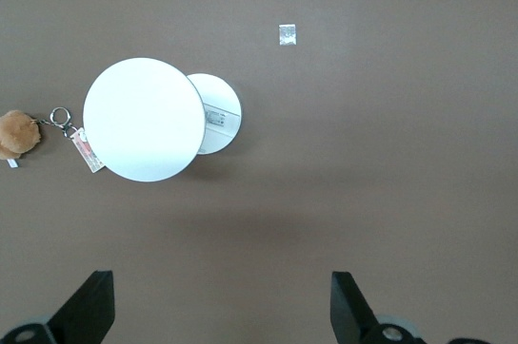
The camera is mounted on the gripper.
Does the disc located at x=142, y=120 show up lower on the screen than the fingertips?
No.
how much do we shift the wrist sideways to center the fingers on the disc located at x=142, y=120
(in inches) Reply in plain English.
Laterally, the disc located at x=142, y=120 lies away from the gripper tips by 3.4 in left.
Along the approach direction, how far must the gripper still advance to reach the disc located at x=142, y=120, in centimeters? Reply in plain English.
Looking down the gripper's axis, the fingertips are behind the disc located at x=142, y=120 by 18.5 cm.
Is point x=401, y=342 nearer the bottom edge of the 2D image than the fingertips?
Yes.
